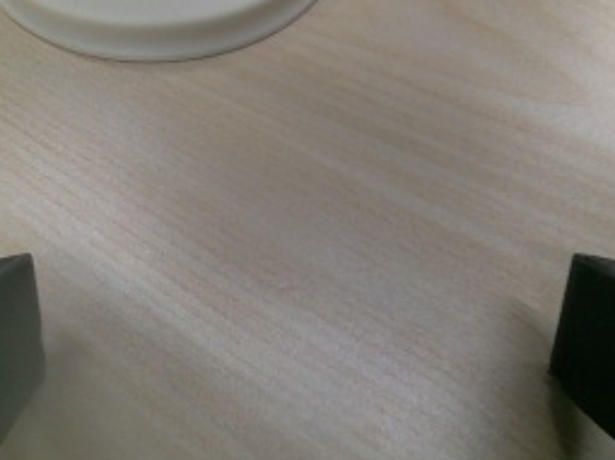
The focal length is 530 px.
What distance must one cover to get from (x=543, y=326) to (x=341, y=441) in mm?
47

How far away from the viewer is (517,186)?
0.402ft

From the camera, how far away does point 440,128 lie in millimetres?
128

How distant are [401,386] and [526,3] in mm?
115

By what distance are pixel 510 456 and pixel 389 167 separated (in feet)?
0.205

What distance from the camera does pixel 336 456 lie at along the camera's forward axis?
9.3cm

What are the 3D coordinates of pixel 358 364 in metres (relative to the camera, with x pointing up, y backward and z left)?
(-0.026, -0.101, -0.009)

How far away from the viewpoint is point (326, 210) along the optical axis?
0.380ft

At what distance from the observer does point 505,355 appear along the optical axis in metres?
0.105

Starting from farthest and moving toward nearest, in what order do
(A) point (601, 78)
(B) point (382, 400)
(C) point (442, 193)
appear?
(A) point (601, 78) > (C) point (442, 193) > (B) point (382, 400)

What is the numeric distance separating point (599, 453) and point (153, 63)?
127 mm

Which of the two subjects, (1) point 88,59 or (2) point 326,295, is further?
(1) point 88,59

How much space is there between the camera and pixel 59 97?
0.399 feet

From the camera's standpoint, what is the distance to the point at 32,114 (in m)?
0.119

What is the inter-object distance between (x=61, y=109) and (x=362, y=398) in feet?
0.309

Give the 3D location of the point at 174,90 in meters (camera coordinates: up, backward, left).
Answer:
(0.034, -0.126, 0.032)

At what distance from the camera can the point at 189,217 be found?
0.112m

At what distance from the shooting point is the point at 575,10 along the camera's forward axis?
15.3 centimetres

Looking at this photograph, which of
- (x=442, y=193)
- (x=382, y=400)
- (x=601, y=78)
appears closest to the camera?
(x=382, y=400)

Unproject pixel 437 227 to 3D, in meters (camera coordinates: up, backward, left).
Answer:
(0.000, -0.116, -0.028)

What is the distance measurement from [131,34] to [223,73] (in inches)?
1.02

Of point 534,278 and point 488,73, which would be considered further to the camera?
point 488,73

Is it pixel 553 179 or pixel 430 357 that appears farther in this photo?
pixel 553 179
